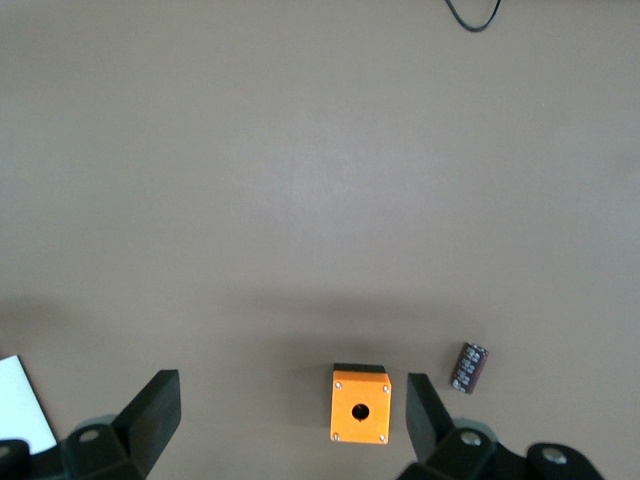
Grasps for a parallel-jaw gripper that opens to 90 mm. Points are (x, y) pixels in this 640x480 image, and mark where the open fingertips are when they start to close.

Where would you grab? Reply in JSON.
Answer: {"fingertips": [[325, 399], [392, 401]]}

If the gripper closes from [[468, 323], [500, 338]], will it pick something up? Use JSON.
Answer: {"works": false, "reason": "misses"}

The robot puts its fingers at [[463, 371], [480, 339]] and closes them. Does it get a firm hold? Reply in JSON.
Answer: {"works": false, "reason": "finger_hits_object"}

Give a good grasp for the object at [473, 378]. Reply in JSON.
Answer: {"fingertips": [[447, 356], [486, 375]]}

